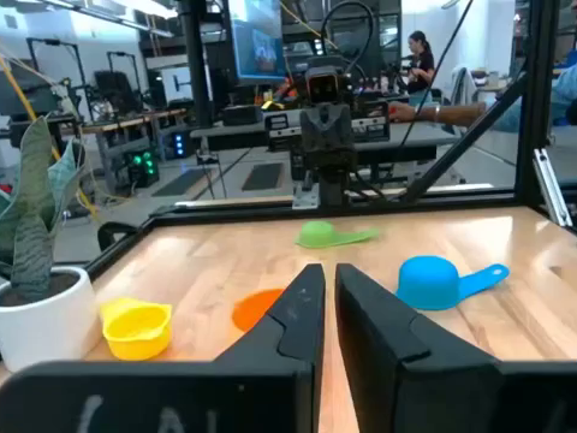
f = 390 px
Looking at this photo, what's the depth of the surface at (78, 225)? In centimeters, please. Roughly 304.8 centimeters.
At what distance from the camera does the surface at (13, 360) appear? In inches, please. Estimated at 15.4 inches.
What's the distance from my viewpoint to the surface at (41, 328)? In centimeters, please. Looks like 38.2 centimeters.
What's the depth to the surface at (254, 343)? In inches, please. That's 2.5 inches.
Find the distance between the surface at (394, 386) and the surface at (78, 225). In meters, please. Around 3.413 meters.
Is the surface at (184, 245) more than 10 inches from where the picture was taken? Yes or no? Yes.
